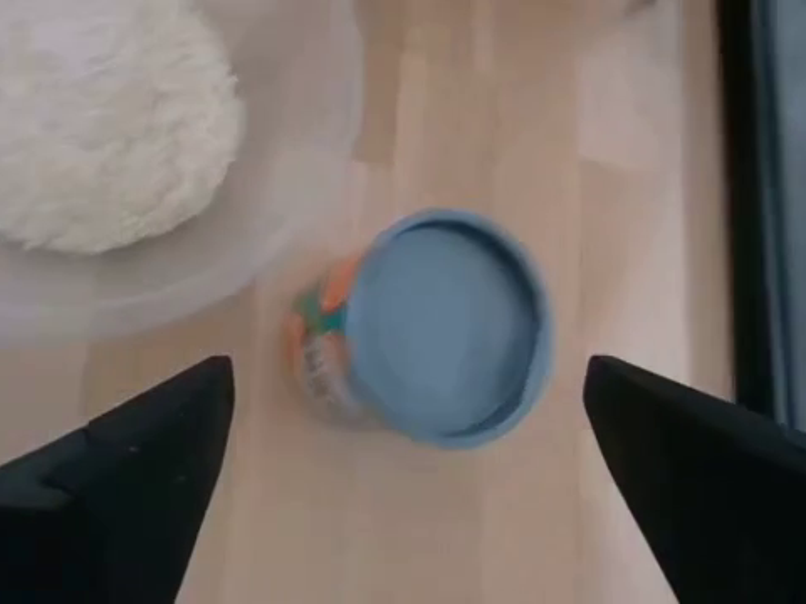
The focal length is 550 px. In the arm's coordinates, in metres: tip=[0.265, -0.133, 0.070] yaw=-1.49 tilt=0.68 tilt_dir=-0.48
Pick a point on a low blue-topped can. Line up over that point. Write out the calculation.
Low blue-topped can: at (418, 326)
Where the gripper would land: (347, 397)
Error right in the picture: about 0.016 m
Error up in the picture: about 0.019 m
Picture right, in the arm's axes = (cos(yaw), sin(yaw)) = (cos(-1.49), sin(-1.49)) = (0.081, -0.997)
Picture up, in the arm's axes = (-sin(yaw), cos(yaw)) = (0.997, 0.081)
Move = error right * picture right + error up * picture up = 0.016 * (0.081, -0.997) + 0.019 * (0.997, 0.081) = (0.020, -0.014) m
Goal = tip + move = (0.265, -0.133) + (0.020, -0.014) = (0.285, -0.147) m
Distance to move = sqrt(0.020^2 + (-0.014)^2) = 0.024 m
Lined up already (within 0.02 m)? 0.024 >= 0.02, so no
